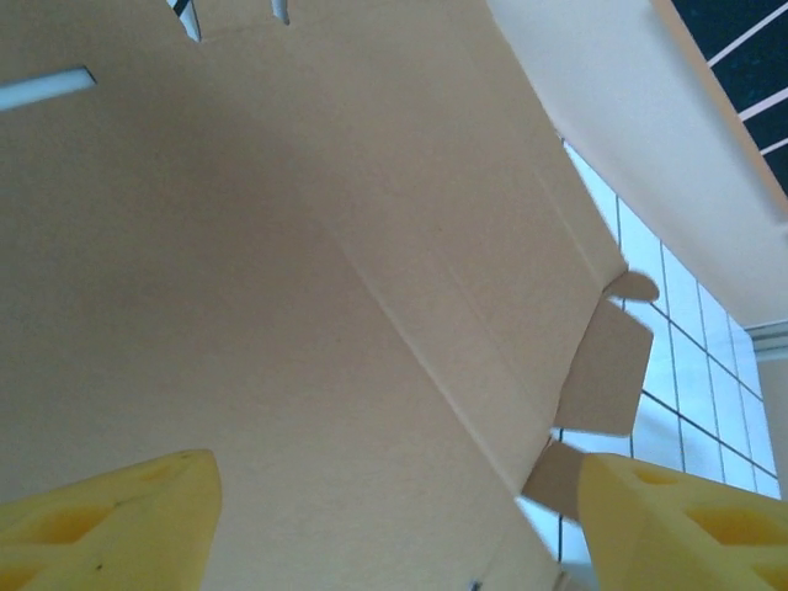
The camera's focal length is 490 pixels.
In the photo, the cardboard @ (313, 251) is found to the left of the gripper.
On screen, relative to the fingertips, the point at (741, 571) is lower.
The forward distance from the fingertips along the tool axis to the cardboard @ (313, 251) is 14.3 cm.
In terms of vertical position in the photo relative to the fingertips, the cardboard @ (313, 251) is further up.
